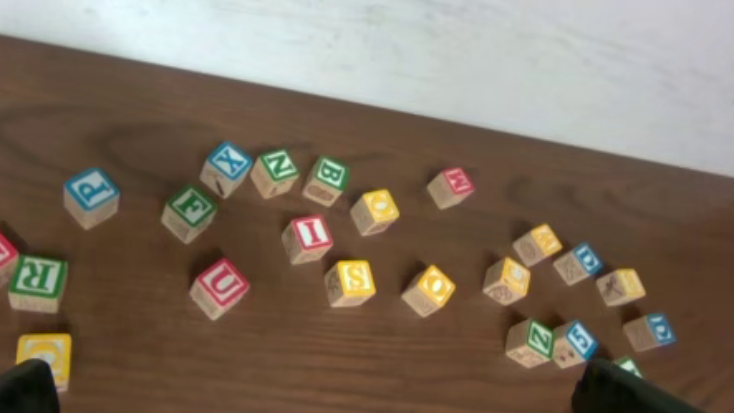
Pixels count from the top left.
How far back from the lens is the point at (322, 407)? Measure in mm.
~416 millimeters
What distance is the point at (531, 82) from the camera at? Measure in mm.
~622 millimeters
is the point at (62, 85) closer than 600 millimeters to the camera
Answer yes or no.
Yes
